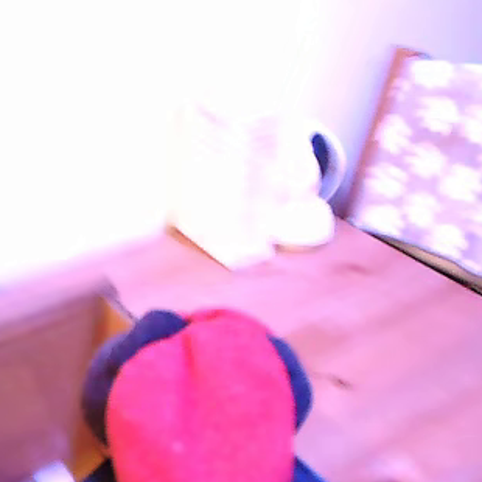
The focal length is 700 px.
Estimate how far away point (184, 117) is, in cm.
60.5
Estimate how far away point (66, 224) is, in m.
0.588
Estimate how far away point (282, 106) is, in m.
0.666
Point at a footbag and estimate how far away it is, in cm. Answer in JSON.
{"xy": [199, 425], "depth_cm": 8.7}
